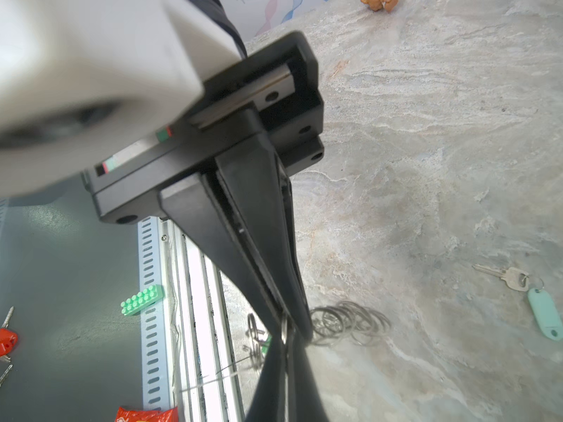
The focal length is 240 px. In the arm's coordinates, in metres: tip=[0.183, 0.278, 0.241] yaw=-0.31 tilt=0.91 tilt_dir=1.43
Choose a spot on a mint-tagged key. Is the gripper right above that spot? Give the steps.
Mint-tagged key: at (545, 317)
Going straight down, the gripper lands at: (326, 332)
Error right in the picture ≈ 0.239 m
Error up in the picture ≈ 0.018 m
Picture right, in the arm's axes = (cos(yaw), sin(yaw)) = (cos(-0.31), sin(-0.31)) = (0.952, -0.305)
Picture up, in the arm's axes = (-sin(yaw), cos(yaw)) = (0.305, 0.952)
Move = error right × picture right + error up × picture up = 0.239 × (0.952, -0.305) + 0.018 × (0.305, 0.952) = (0.233, -0.056) m
Target = tip + move = (0.183, 0.278) + (0.233, -0.056) = (0.416, 0.222) m
Length of the move = √(0.233² + (-0.056)²) = 0.240 m
Lined up (within 0.02 m)? 0.240 ≥ 0.02, so no
